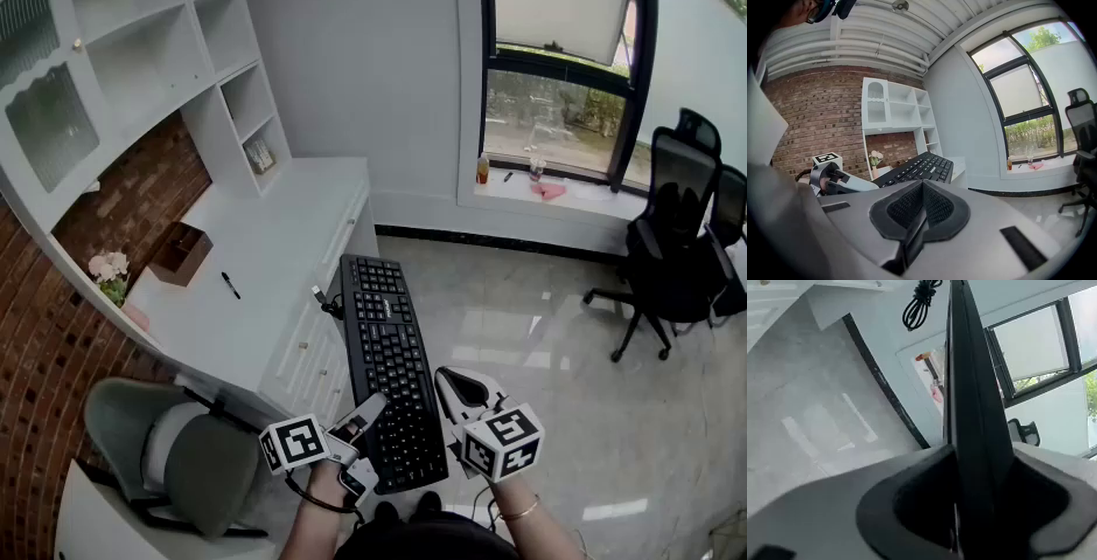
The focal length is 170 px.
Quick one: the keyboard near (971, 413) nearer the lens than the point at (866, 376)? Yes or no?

yes

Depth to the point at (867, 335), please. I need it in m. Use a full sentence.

Measured from the camera, the point at (867, 335) is 1.35 metres away.

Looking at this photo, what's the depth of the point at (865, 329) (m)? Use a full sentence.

The photo places the point at (865, 329) at a depth of 1.33 metres.

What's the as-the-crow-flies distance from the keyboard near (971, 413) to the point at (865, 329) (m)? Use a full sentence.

The point at (865, 329) lies at a distance from the keyboard near (971, 413) of about 1.50 metres.

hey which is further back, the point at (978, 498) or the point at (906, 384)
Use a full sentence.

Of the point at (978, 498) and the point at (906, 384), the more remote from the camera is the point at (906, 384).

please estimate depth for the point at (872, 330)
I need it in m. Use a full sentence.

The photo places the point at (872, 330) at a depth of 1.32 metres.

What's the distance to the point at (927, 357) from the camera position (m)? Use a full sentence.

The range from the camera to the point at (927, 357) is 1.60 metres.

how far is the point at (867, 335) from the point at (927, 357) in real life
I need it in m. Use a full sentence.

In the real scene, the point at (927, 357) and the point at (867, 335) are separated by 0.57 metres, point to point.

